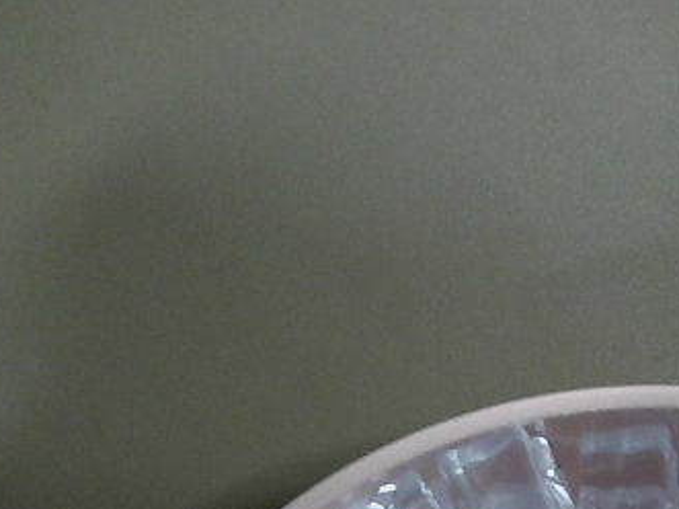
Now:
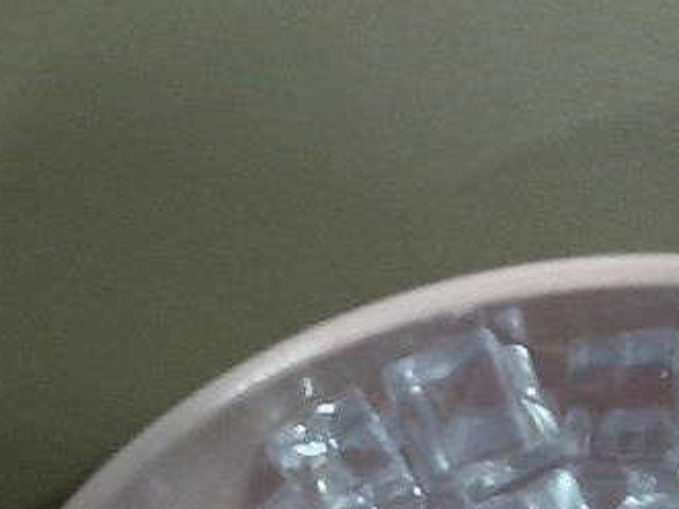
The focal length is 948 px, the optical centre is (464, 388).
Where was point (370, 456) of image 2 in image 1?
out of view
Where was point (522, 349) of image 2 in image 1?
[543, 440]
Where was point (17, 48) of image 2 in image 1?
[122, 182]
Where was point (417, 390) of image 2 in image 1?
[460, 472]
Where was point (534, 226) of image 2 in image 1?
[545, 334]
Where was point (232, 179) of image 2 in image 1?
[297, 292]
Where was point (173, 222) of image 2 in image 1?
[246, 326]
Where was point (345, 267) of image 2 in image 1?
[389, 365]
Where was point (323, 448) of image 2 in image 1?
out of view
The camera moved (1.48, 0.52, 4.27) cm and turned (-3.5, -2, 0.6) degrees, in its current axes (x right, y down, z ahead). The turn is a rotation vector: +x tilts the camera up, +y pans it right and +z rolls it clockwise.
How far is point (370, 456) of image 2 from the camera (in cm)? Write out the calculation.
Same point in image 1: out of view, so can't triangulate
Estimated depth ≈ 16.3 cm
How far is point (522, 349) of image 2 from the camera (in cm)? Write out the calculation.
Same point in image 1: (543, 440)
Lens distortion: small
With the camera's turn undone = (543, 440) rotated by (3.5, 2, -0.6) degrees = (577, 381)
Shift in x = 577 - 522 = 55 px
Pixels from centre = 577 - 464 = 113 px
Depth = (focal length * move right - pixels from centre * move ahead) / shift = (948 * 1.48 - 113 * 4.27) / 55 = (1403.04 - 482.51) / 55 = 920.53 / 55 = 16.7 cm
